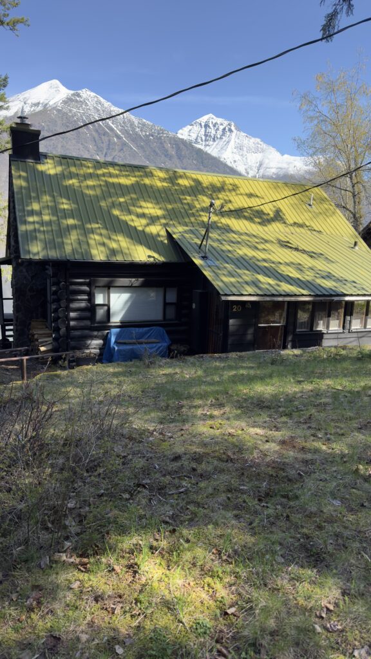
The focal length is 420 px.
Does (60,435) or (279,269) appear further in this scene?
(279,269)

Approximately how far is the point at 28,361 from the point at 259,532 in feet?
43.5

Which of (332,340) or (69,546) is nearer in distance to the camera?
(69,546)

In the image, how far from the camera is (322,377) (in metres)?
10.7

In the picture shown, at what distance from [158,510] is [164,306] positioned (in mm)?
11480

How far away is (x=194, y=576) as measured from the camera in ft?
12.6

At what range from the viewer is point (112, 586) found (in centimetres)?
377

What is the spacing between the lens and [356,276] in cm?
1678

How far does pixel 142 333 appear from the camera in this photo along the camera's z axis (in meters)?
15.2

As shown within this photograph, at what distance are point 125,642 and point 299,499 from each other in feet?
8.39

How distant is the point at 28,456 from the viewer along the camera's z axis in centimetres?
509

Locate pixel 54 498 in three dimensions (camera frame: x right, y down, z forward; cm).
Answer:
(-142, 183, 458)

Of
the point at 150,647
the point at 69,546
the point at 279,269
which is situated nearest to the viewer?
the point at 150,647

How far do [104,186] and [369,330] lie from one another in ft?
40.8

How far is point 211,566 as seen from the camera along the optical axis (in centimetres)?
396

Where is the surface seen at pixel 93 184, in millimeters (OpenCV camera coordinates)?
(-3700, -5856, 17031)

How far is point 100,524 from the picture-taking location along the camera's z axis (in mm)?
4520

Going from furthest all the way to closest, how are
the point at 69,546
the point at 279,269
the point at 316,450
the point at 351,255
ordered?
the point at 351,255
the point at 279,269
the point at 316,450
the point at 69,546

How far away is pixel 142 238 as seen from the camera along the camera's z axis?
15.7 meters

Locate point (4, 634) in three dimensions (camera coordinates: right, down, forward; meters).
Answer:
(-1.42, 2.39, 3.30)

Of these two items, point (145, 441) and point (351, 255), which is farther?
point (351, 255)

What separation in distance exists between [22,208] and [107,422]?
35.2 ft

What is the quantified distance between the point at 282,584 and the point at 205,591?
0.68 metres
